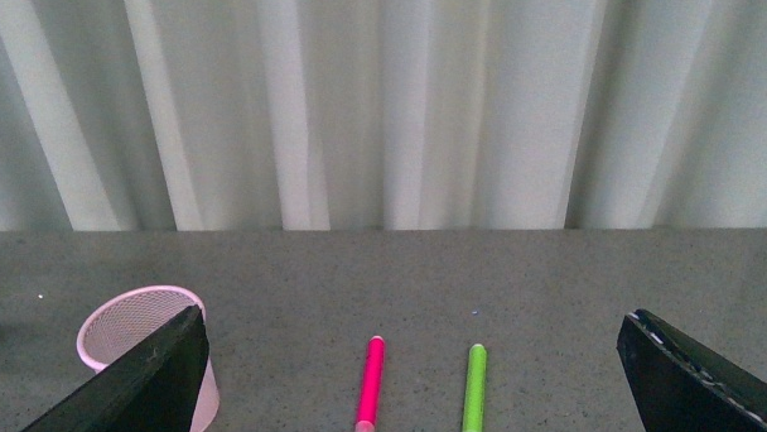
> What lateral correction lines the TCP up with the green pen at (477, 368)? Reply in plain English.
The left/right gap between the gripper fingers and the green pen at (477, 368) measures 9 centimetres right.
> From the wrist camera's point of view, how high or low is the pink pen at (376, 355) relative to the gripper's aim? Reply in plain English.
Aligning the fingers with the pink pen at (376, 355), as seen in the wrist camera, takes a vertical move of 28 centimetres down.
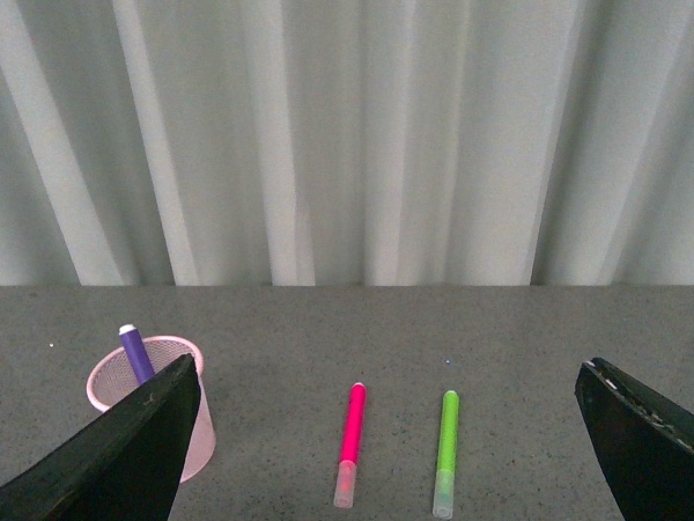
> What lateral correction lines the TCP up with the purple pen at (130, 337)? Reply in plain English.
The left/right gap between the gripper fingers and the purple pen at (130, 337) measures 16 centimetres left.
> From the wrist camera's point of view, how high or low is the green pen at (449, 423) relative to the gripper's aim? Reply in plain English.
Aligning the fingers with the green pen at (449, 423), as seen in the wrist camera, takes a vertical move of 27 centimetres down.
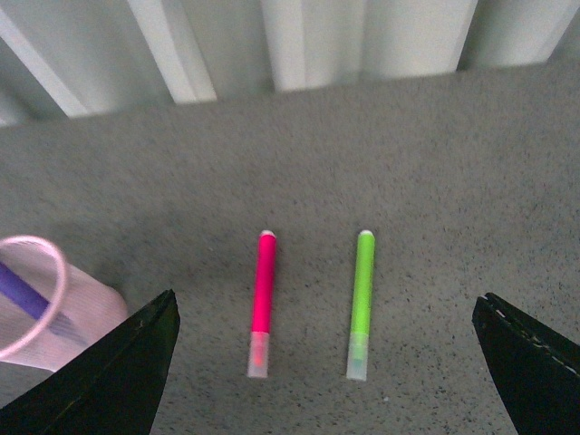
> What lateral correction lines the TCP up with the green pen at (365, 249)? Reply in plain English.
The left/right gap between the gripper fingers and the green pen at (365, 249) measures 6 centimetres right.
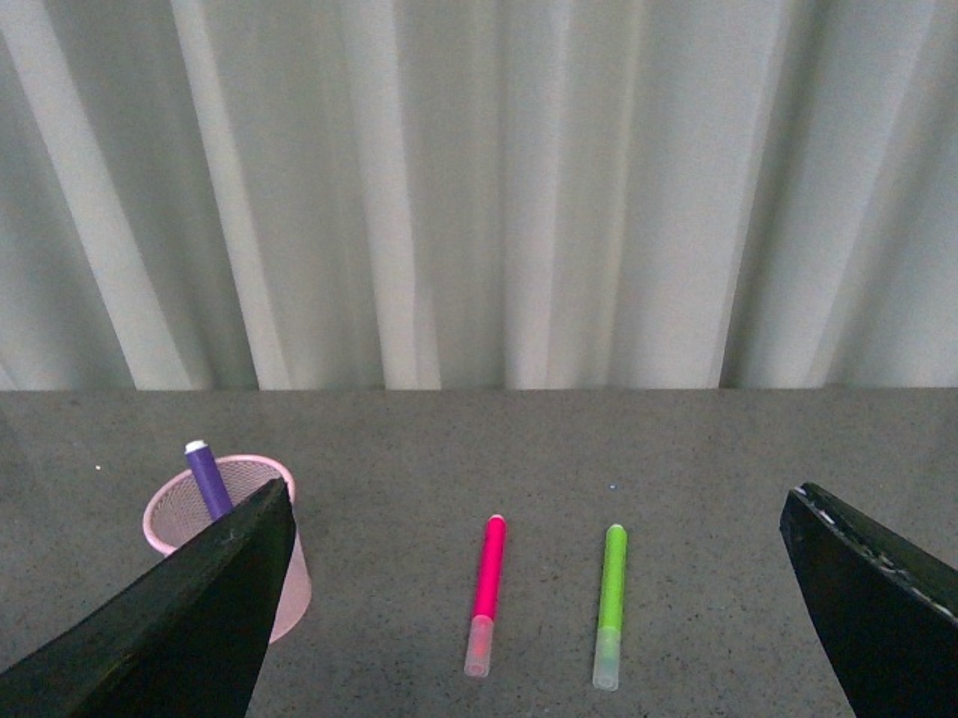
> What lateral correction lines the TCP up with the pink cup? Reply in plain English.
The left/right gap between the gripper fingers and the pink cup measures 21 centimetres left.
